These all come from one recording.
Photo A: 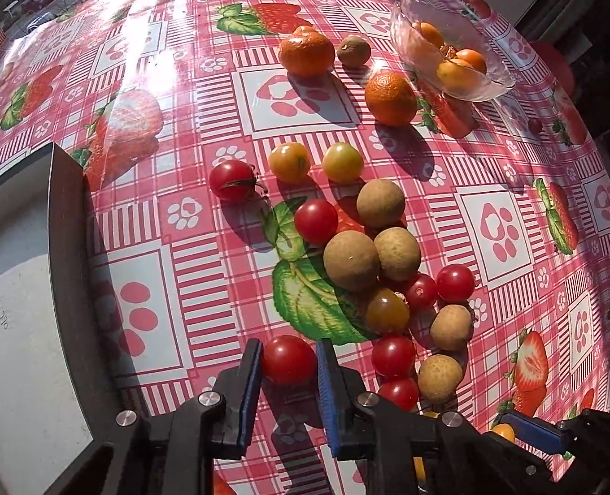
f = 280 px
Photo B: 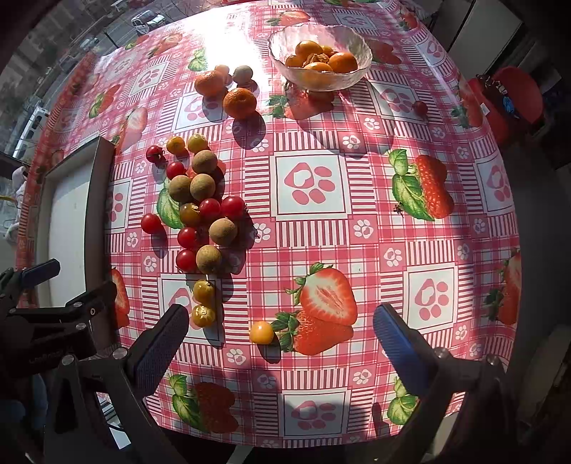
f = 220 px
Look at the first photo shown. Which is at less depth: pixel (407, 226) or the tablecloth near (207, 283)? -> tablecloth near (207, 283)
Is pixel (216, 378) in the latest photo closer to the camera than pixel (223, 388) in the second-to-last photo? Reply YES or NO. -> NO
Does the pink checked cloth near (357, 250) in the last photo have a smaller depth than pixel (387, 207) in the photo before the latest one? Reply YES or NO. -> NO
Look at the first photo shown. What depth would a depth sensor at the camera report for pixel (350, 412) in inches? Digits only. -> 3
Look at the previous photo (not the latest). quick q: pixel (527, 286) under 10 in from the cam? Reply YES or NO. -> YES
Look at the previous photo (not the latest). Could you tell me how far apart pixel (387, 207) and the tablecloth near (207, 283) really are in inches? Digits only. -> 4
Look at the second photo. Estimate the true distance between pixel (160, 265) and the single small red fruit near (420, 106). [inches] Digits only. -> 14
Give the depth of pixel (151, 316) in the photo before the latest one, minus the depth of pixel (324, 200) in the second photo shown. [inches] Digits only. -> -3
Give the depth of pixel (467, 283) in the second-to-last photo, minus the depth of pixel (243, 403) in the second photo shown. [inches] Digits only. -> -2
